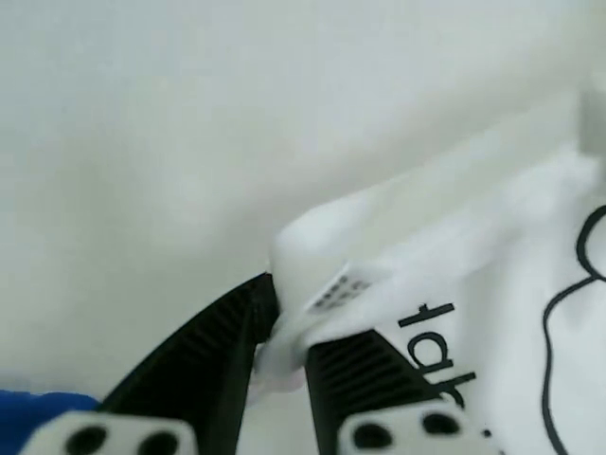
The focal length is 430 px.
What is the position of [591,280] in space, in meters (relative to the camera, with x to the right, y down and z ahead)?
(0.094, 0.017, 0.139)

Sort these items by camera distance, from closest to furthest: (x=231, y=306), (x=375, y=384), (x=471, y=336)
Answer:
1. (x=375, y=384)
2. (x=231, y=306)
3. (x=471, y=336)

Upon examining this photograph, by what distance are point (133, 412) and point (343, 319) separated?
0.056 metres

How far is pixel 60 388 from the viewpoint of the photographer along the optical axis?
0.616ft

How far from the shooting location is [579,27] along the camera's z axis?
140mm

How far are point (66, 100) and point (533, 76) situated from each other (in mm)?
187

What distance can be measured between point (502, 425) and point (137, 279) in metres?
0.148

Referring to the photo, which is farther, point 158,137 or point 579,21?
point 158,137

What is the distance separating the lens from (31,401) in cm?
17.9

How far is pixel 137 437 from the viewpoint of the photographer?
6.9cm

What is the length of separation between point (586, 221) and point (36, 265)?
0.219 metres

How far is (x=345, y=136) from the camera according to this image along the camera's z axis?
159mm

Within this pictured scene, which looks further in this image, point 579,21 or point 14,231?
point 14,231

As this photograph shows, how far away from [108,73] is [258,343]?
0.449ft

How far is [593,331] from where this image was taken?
139 mm

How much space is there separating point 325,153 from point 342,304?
6.5cm

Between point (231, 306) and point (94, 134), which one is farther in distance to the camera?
point (94, 134)

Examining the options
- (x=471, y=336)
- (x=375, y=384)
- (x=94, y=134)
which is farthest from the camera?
(x=94, y=134)

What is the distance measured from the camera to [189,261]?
0.174 m

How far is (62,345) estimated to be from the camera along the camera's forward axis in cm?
18.8

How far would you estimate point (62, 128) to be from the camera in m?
0.190

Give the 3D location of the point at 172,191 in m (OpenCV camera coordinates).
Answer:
(-0.053, -0.015, 0.176)

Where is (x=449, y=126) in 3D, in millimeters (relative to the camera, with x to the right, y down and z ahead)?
(51, -35, 150)
